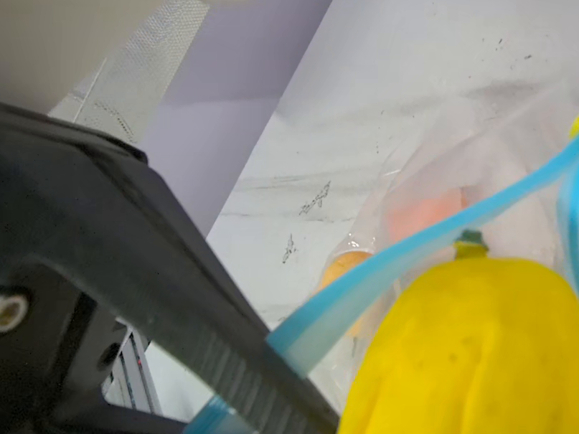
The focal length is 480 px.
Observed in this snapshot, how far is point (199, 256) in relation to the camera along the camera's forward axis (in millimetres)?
110

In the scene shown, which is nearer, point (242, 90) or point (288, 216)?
point (288, 216)

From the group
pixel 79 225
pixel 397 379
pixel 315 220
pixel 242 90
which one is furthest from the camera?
pixel 242 90

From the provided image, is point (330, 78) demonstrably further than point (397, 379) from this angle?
Yes

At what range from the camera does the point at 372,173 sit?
43.9cm

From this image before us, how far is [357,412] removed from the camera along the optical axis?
73 mm

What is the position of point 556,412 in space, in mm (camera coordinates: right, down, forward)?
(38, 27, 61)

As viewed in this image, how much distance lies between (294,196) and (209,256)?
418 mm

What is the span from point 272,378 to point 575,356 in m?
0.055

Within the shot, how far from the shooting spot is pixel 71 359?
0.391ft

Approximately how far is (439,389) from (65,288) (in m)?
0.075

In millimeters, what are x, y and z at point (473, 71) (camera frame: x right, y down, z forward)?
(149, -112, 374)

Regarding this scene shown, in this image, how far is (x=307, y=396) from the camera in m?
0.096

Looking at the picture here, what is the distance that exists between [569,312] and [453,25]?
1.298 ft

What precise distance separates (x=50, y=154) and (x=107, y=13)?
36mm

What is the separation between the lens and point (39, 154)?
100 mm

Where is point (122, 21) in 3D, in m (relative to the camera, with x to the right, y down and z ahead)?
(-0.034, -0.040, 0.126)

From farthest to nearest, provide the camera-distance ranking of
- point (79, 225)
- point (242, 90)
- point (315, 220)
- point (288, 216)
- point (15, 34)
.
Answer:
point (242, 90)
point (288, 216)
point (315, 220)
point (15, 34)
point (79, 225)

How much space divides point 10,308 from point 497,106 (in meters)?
0.326

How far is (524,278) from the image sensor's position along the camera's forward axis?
7.4 centimetres

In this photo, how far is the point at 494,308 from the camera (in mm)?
70

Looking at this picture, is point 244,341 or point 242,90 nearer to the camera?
point 244,341

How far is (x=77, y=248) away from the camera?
9.4cm
